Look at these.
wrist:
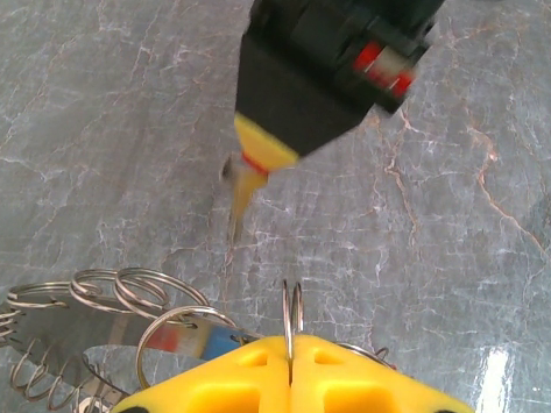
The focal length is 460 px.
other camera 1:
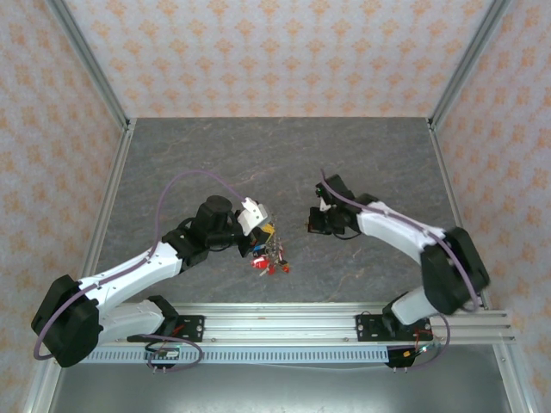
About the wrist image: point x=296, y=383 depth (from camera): 0.073 m
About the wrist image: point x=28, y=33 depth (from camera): 0.371 m
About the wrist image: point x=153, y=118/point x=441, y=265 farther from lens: Point x=153, y=118
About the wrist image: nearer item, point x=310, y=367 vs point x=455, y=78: Point x=310, y=367
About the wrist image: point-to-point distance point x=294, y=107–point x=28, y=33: 0.298 m
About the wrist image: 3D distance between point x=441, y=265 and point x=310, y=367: 0.225 m
